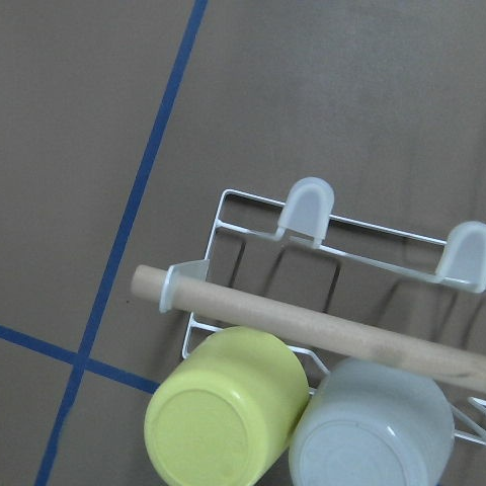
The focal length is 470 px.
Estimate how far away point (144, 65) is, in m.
0.374
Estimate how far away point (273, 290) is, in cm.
35.4
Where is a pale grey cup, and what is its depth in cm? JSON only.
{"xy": [372, 430], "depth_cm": 19.5}
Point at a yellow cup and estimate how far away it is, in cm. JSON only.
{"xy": [225, 415], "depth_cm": 20.0}
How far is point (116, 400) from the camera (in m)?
0.366
